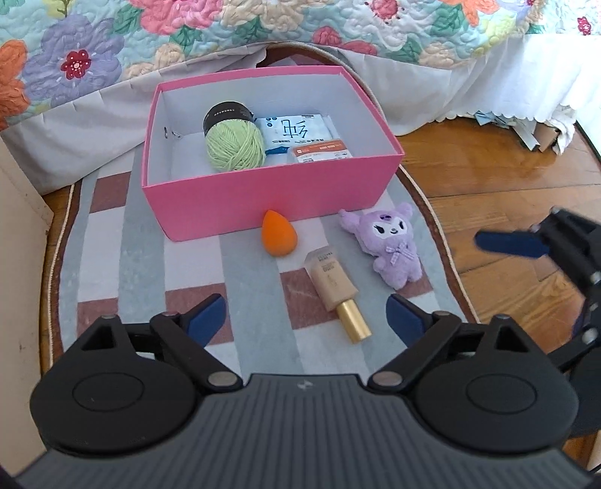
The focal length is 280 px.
- Assess if the white packet at (x=300, y=137) is at a larger distance from the camera than the orange sponge egg at (x=278, y=234).
= Yes
- what is distance between the white packet at (x=300, y=137) and the green yarn ball at (x=234, y=145)
Measure in m. No need to be exact.
= 0.12
- Distance from the pink box at (x=263, y=203) to the wooden floor at (x=506, y=169) in m? No need to be exact.
= 0.57
- Which one is less deep in the scene, the wooden floor at (x=506, y=169) or the pink box at (x=263, y=203)?
= pink box
